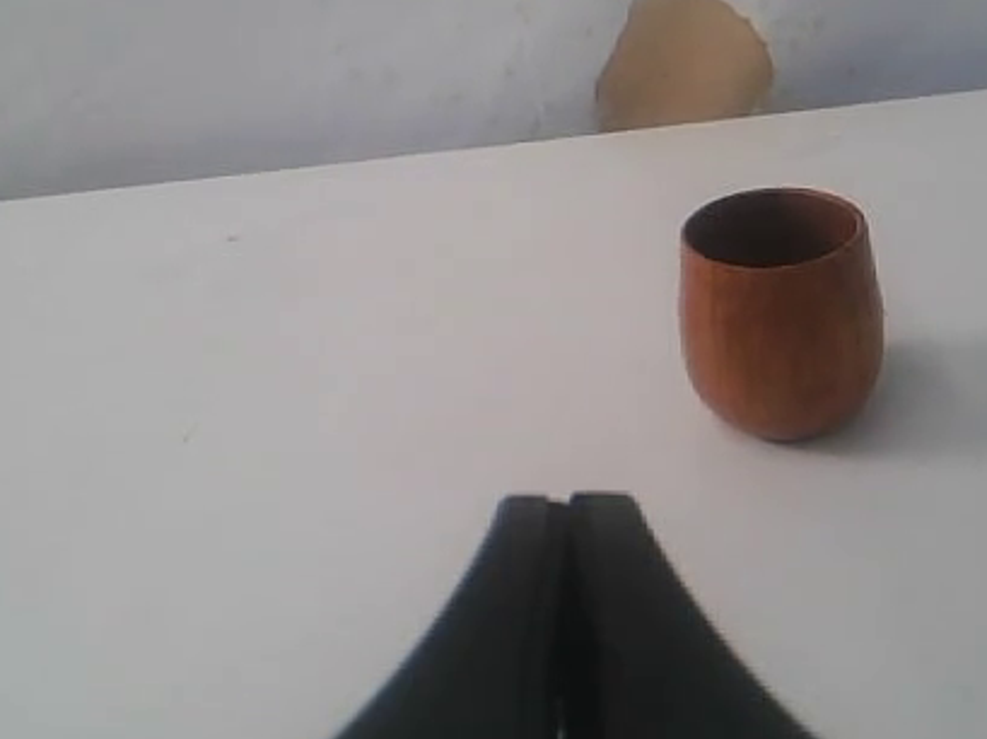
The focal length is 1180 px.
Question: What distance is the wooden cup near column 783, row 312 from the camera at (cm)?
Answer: 40.7 cm.

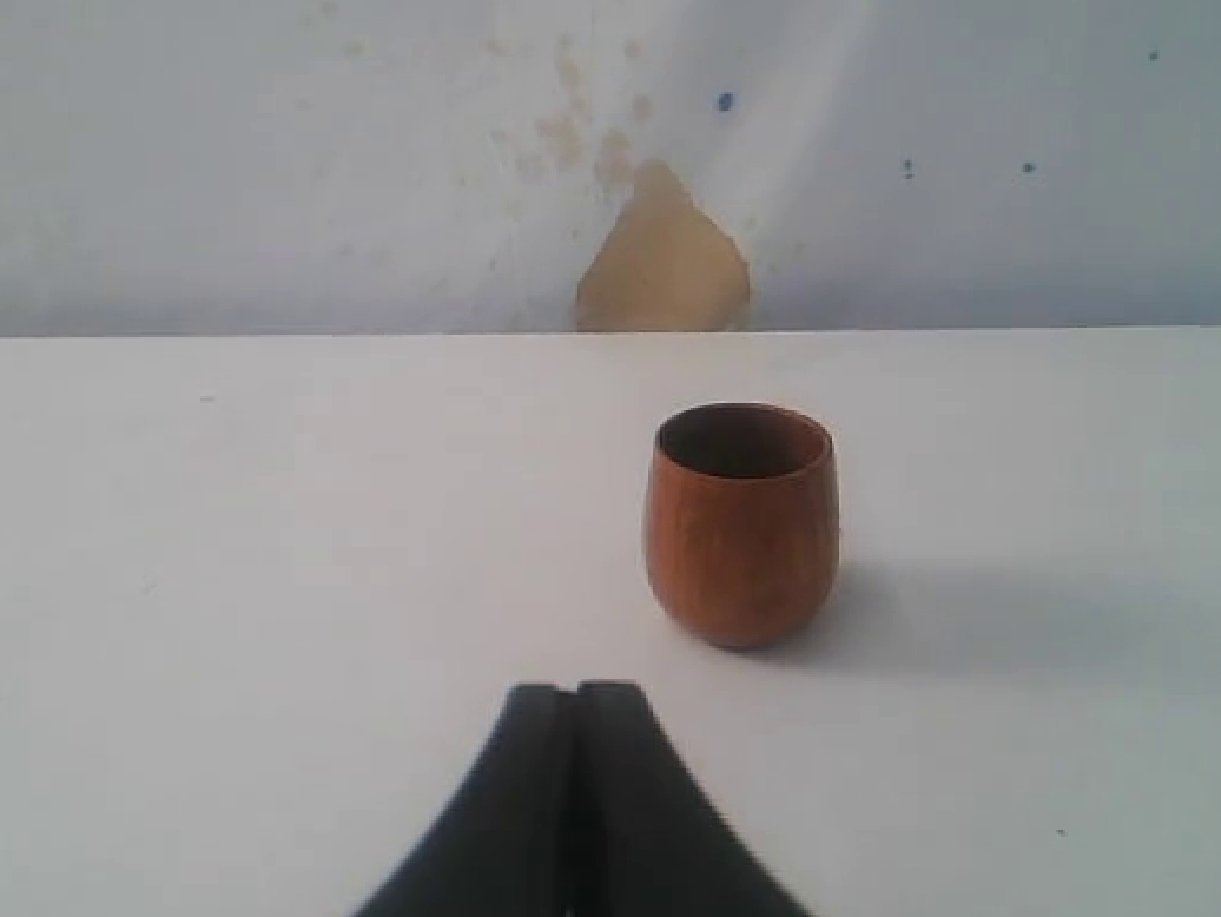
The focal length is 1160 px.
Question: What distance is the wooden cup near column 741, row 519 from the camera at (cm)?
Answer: 41.0 cm.

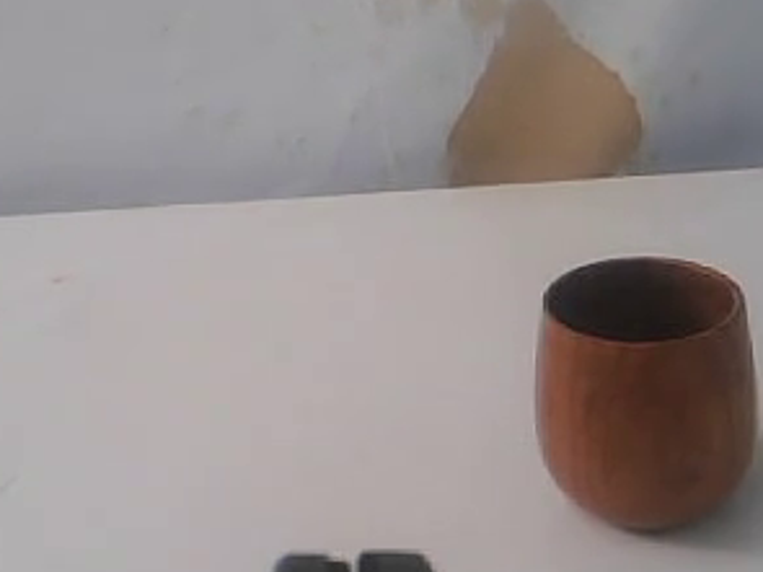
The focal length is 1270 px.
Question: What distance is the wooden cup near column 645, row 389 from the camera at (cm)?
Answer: 40.0 cm.

